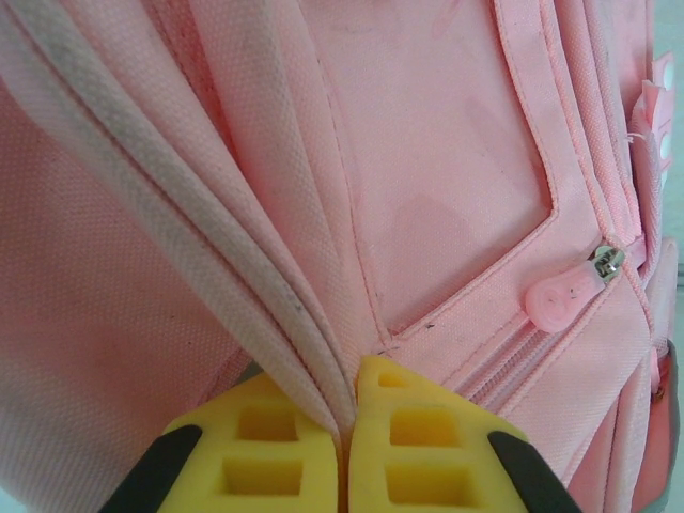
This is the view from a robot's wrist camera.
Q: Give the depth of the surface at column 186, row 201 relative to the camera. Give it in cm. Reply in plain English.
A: Looking through the camera, the surface at column 186, row 201 is about 6.1 centimetres away.
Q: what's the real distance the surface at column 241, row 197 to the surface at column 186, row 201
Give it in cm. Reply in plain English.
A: The surface at column 241, row 197 and the surface at column 186, row 201 are 0.8 centimetres apart.
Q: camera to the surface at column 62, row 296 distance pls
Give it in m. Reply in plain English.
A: Measured from the camera, the surface at column 62, row 296 is 0.086 metres away.
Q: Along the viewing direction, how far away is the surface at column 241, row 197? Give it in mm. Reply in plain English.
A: The estimated depth of the surface at column 241, row 197 from the camera is 66 millimetres.
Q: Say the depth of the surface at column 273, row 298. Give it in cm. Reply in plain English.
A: Relative to the camera, the surface at column 273, row 298 sits at a depth of 6.6 centimetres.
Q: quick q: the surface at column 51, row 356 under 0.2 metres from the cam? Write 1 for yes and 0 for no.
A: 1
